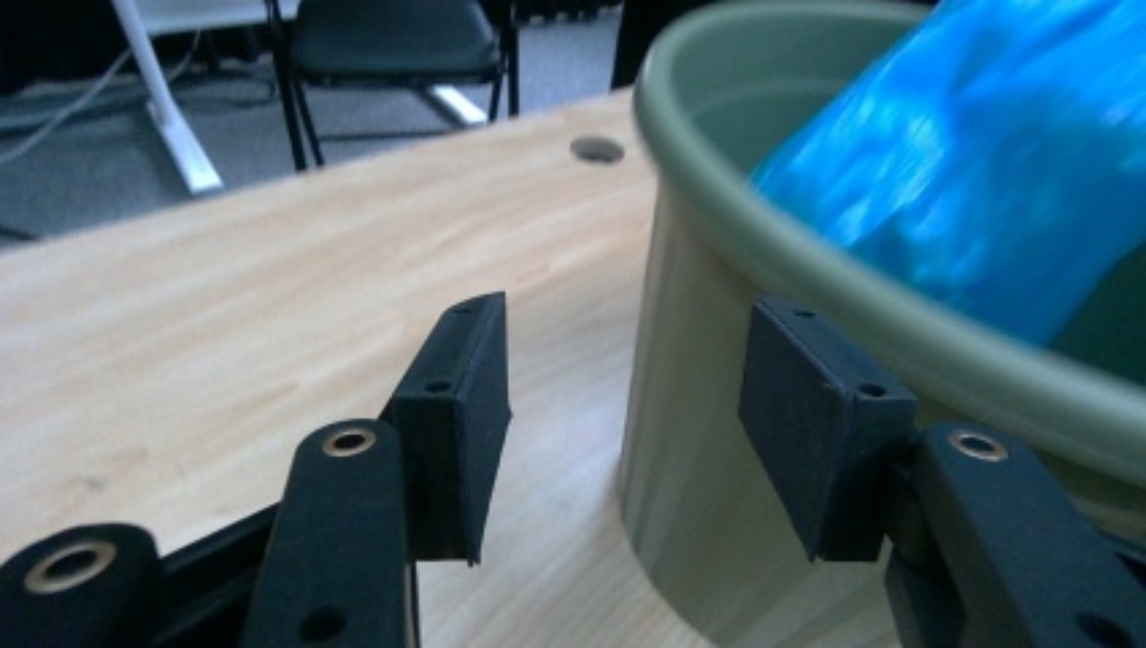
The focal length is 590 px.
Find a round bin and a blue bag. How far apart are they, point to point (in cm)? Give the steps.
Round bin: at (752, 60), depth ≈ 22.1 cm
Blue bag: at (966, 168), depth ≈ 16.3 cm
Offset in the image plane ≈ 7.0 cm
Depth offset = 22.1 - 16.3 = 5.8 cm
Total distance = sqrt(offset in the image plane^2 + depth offset^2) = sqrt(7.0^2 + 5.8^2) = 9.1 cm
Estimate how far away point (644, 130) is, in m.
0.147
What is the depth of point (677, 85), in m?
0.181
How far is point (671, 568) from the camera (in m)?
0.235
